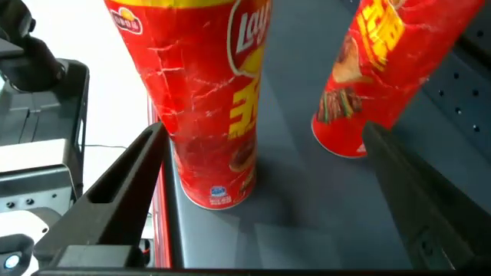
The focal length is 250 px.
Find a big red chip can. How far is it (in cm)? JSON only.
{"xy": [403, 34], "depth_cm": 13.1}
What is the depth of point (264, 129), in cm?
26.1
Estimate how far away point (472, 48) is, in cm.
24.3
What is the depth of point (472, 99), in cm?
23.5
